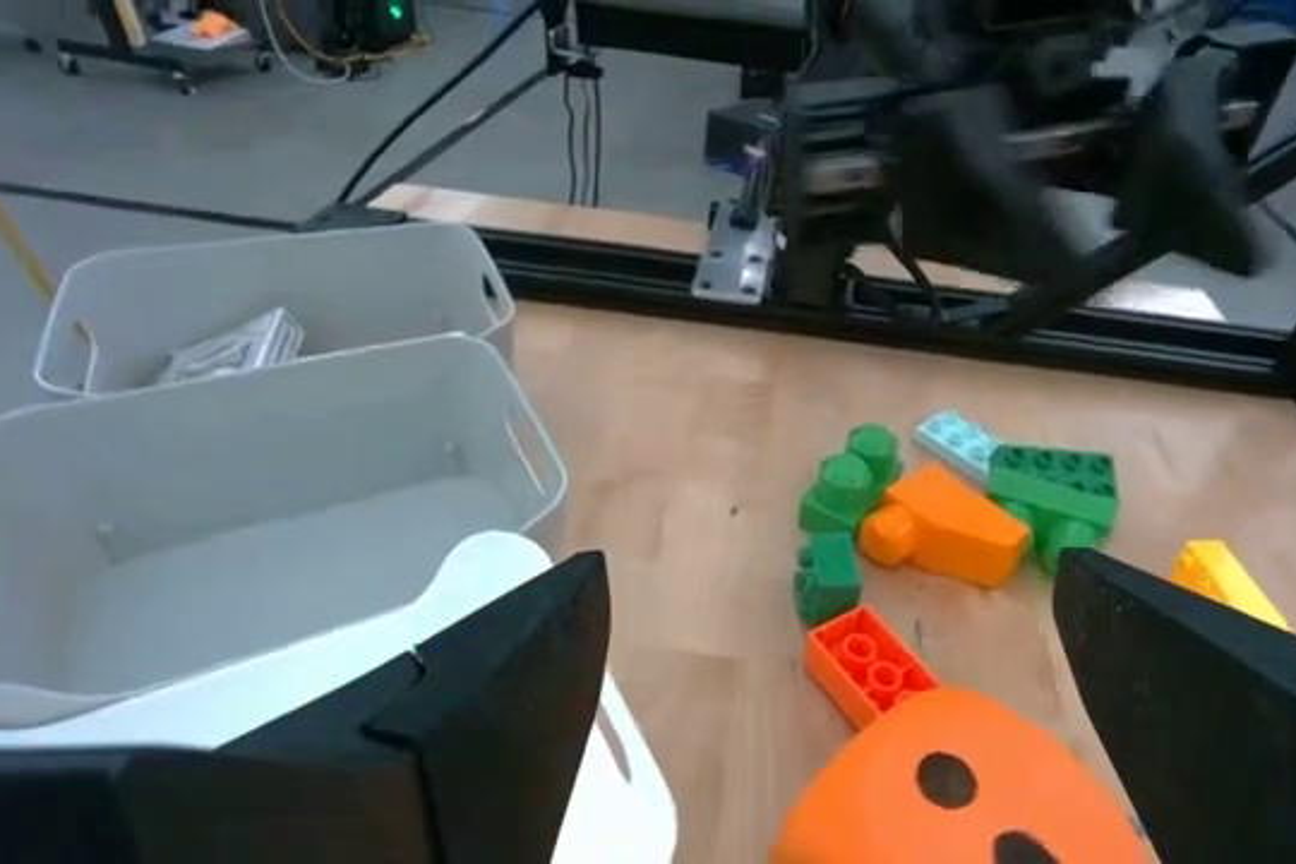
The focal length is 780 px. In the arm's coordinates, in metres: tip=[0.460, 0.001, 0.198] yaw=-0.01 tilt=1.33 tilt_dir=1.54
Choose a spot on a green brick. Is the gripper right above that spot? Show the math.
Green brick: at (826, 584)
Going straight down, the gripper lands: below the image
Offset right in the image ≈ 0.034 m
Offset up in the image ≈ 0.161 m
Image right, in the arm's axes = (cos(yaw), sin(yaw)) = (cos(-0.01), sin(-0.01)) = (1.000, -0.010)
Image up, in the arm's axes = (-sin(yaw), cos(yaw)) = (0.010, 1.000)
Move = offset right * image right + offset up * image up = 0.034 * (1.000, -0.010) + 0.161 * (0.010, 1.000) = (0.036, 0.161) m
Goal = tip + move = (0.460, 0.001) + (0.036, 0.161) = (0.496, 0.162) m
Length of the move = sqrt(0.036^2 + 0.161^2) = 0.165 m
Lined up (within 0.02 m)? 0.165 >= 0.02, so no
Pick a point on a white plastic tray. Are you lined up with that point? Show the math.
White plastic tray: at (378, 286)
Going straight down, the gripper lands: below the image
Offset right in the image ≈ -0.222 m
Offset up in the image ≈ 0.347 m
Image right, in the arm's axes = (cos(yaw), sin(yaw)) = (cos(-0.01), sin(-0.01)) = (1.000, -0.010)
Image up, in the arm's axes = (-sin(yaw), cos(yaw)) = (0.010, 1.000)
Move = offset right * image right + offset up * image up = -0.222 * (1.000, -0.010) + 0.347 * (0.010, 1.000) = (-0.219, 0.349) m
Goal = tip + move = (0.460, 0.001) + (-0.219, 0.349) = (0.241, 0.350) m
Length of the move = sqrt((-0.219)^2 + 0.349^2) = 0.412 m
Lined up (within 0.02 m)? 0.412 >= 0.02, so no
